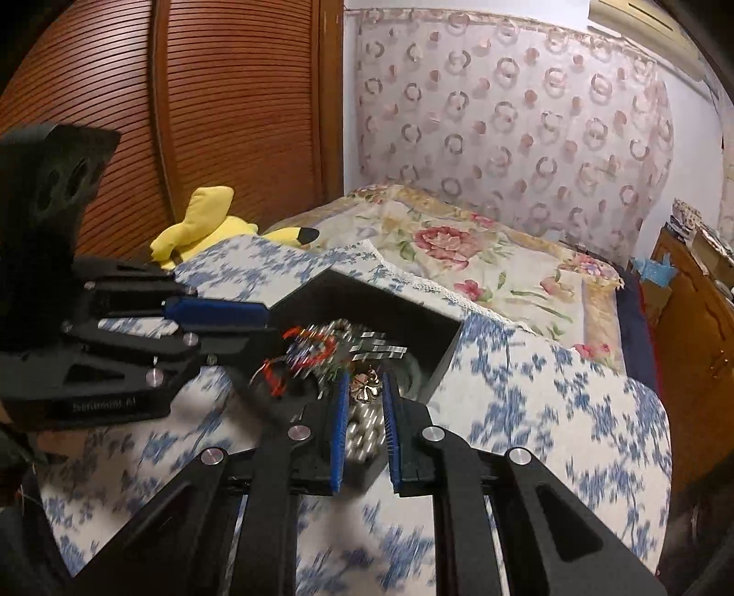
> Work out how far the spot at pixel <152, 298> is from the camera's viewpoint. Give it in m. Digits only.
0.12
> If you measured straight from the spot at pixel <400, 317> to the spot at pixel <397, 140> with a ruler, what would you get (m)? Digits only.
2.03
> Depth to the spot at pixel <397, 140>, please. Give it in m. Digits only.
1.81
